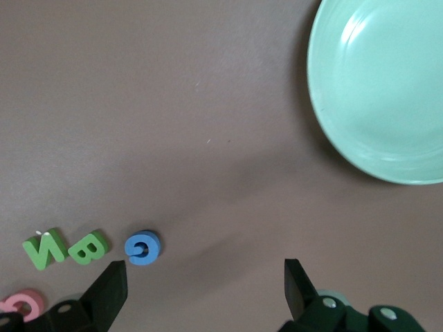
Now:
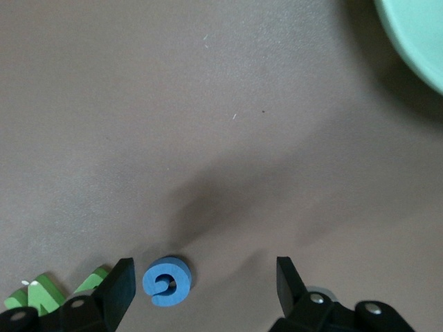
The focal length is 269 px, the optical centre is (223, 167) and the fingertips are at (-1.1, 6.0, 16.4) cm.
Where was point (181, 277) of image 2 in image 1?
[153, 246]
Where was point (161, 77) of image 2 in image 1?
[162, 105]
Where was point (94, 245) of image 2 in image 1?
[94, 213]
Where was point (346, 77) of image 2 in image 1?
[289, 127]
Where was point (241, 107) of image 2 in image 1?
[214, 135]
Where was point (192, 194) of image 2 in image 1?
[171, 189]
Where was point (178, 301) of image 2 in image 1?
[148, 262]
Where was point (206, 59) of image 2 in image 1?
[195, 98]
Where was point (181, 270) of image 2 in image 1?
[153, 241]
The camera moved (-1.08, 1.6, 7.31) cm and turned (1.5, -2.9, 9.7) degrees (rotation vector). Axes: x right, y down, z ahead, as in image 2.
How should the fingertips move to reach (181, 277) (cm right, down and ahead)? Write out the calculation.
Same point in image 1: (153, 246)
Lens distortion: small, but the shift is too small to rely on once the turn is undone
Depth ~ 17.6 cm
Right of the camera = (x - centre x) * depth / focal length = (181 - 223) * 17.6 / 269 = -2.7 cm
Down from the camera = (y - centre y) * depth / focal length = (277 - 167) * 17.6 / 269 = 7.2 cm
From the fingertips = (right, down, depth) - fingertips = (-2.7, 7.2, 17.6) - (-1.1, 6.0, 16.4) = (-1.6, 1.2, 1.2) cm
Between the fingers? maybe
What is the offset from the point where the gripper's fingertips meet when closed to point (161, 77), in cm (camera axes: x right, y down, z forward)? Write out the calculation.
Same point in image 1: (162, 105)
Lens distortion: small
Corrected for the turn = (162, 105) rotated by (-1.5, 2.9, -9.7) degrees = (168, 123)
Disparity in y = 123 - 77 = 46 px
Pixels from centre = 123 - 167 = -44 px
Depth = (focal length * move down - pixels from centre * move ahead) / disparity = (269 * 1.6 - (-44) * 7.31) / 46 = (430.4 - (-321.64)) / 46 = 752.04 / 46 = 16.3 cm
Right of the camera = (x - centre x) * depth / focal length = (161 - 223) * 16.3 / 269 = -3.8 cm
Down from the camera = (y - centre y) * depth / focal length = (77 - 167) * 16.3 / 269 = -5.5 cm
From the fingertips = (right, down, depth) - fingertips = (-3.8, -5.5, 16.3) - (-1.1, 6.0, 16.4) = (-2.7, -11.5, -0.1) cm
Between the fingers? no
